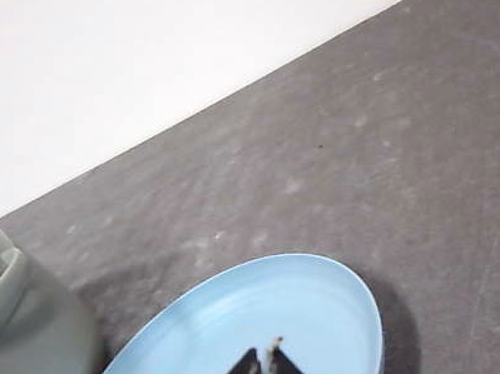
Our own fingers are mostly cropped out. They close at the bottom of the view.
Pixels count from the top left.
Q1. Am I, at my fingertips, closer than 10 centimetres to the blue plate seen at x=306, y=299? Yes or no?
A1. no

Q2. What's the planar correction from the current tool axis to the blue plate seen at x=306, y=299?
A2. right 2.6 centimetres and down 7.8 centimetres

